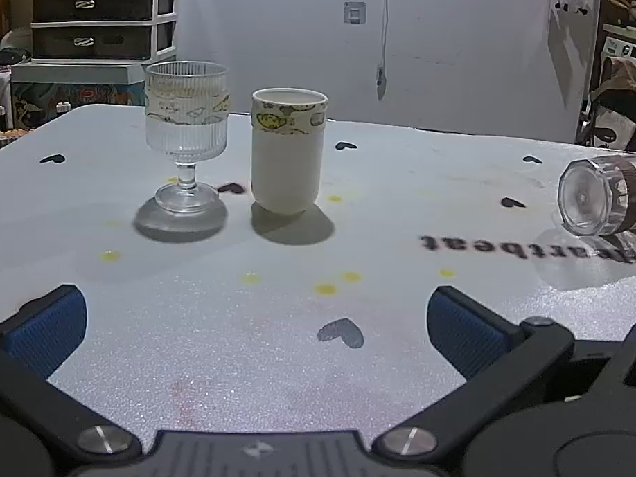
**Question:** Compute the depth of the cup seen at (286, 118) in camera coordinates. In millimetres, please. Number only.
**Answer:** 405

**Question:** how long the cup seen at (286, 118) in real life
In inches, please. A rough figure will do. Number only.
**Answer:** 4

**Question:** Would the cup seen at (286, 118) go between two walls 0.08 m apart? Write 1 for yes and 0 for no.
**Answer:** 1

